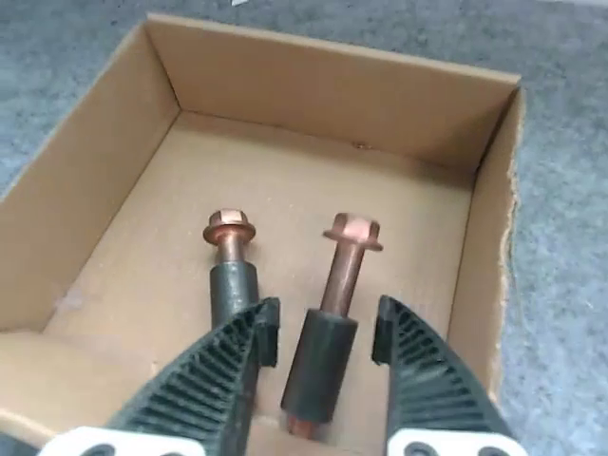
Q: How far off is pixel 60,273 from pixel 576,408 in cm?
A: Roughly 19.3 cm.
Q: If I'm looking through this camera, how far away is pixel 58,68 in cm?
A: Roughly 24.0 cm.
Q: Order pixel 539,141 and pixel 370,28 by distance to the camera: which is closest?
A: Pixel 539,141.
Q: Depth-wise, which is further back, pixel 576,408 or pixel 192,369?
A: Pixel 576,408.
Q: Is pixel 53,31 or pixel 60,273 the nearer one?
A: Pixel 60,273.
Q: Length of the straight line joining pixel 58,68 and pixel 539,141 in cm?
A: Roughly 25.6 cm.
